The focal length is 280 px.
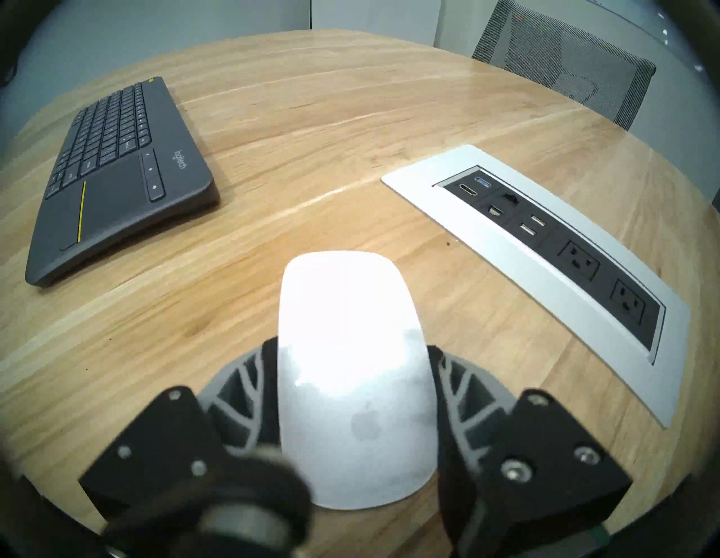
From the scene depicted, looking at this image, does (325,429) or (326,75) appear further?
(326,75)

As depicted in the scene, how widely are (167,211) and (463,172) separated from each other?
0.221 metres

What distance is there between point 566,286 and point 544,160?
0.583ft

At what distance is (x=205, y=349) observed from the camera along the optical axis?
0.117m

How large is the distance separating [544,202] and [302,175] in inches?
7.67

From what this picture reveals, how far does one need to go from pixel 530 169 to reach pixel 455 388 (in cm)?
24.6

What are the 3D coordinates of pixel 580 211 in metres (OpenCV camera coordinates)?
(0.190, -0.051, 0.207)

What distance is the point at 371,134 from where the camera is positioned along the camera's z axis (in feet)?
0.839

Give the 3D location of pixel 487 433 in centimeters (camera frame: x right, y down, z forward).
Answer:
(3.7, 4.5, 6.9)

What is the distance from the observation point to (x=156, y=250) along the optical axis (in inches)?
5.90

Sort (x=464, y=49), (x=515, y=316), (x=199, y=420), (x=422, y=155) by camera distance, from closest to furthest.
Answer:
(x=199, y=420), (x=515, y=316), (x=422, y=155), (x=464, y=49)

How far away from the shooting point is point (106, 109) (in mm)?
260

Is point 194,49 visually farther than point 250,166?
Yes

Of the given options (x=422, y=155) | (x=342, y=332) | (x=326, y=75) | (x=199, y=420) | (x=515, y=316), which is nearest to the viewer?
(x=199, y=420)

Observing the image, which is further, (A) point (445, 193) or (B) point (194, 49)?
(B) point (194, 49)

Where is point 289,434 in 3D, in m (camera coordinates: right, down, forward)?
(-0.023, 0.057, 0.090)

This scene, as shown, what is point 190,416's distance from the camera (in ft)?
0.207

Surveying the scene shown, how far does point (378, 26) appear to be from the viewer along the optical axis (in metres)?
1.770

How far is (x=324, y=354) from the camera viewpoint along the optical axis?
105mm

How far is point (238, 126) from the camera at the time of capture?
0.830 ft

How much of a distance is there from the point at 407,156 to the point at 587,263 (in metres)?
0.162

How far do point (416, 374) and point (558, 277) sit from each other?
0.121 metres

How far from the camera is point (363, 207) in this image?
18.5 cm
